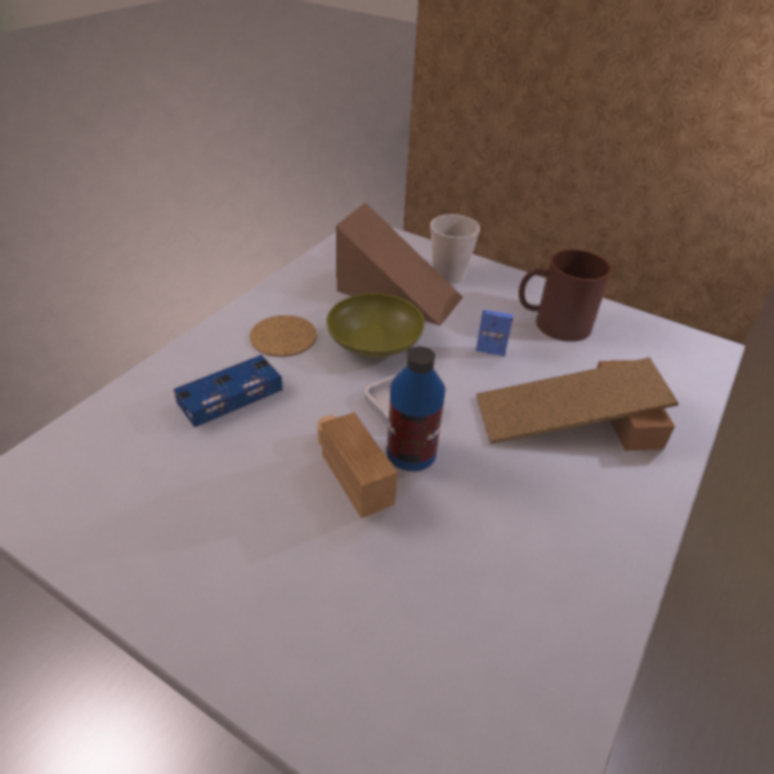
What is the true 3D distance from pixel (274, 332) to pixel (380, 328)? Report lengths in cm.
~15.7 cm.
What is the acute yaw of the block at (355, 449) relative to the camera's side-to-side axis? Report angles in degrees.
~61°.
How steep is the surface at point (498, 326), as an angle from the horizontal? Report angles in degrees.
~90°.
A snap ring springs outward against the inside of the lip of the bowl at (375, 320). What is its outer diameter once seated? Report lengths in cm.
~13.6 cm.
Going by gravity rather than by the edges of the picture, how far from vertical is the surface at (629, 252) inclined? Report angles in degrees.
~0°.
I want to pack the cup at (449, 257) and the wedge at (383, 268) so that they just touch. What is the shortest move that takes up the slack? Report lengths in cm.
~1.8 cm.
